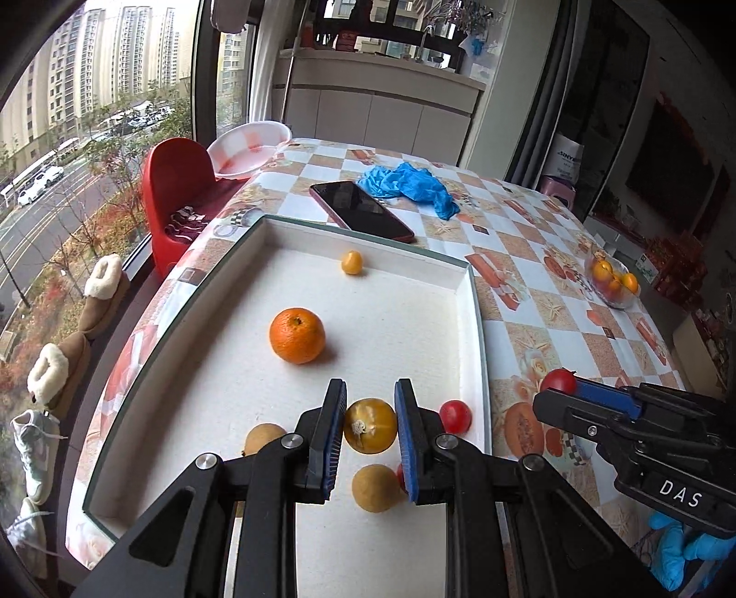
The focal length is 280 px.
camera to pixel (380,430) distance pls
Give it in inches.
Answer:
Somewhere near 4.1 in.
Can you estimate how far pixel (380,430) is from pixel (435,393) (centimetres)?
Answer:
Roughly 10.1 cm in a straight line.
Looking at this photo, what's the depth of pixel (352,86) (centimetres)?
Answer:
About 116.5 cm.
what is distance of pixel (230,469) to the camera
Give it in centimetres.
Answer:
6.9 cm.
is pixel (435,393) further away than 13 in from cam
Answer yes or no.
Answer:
No
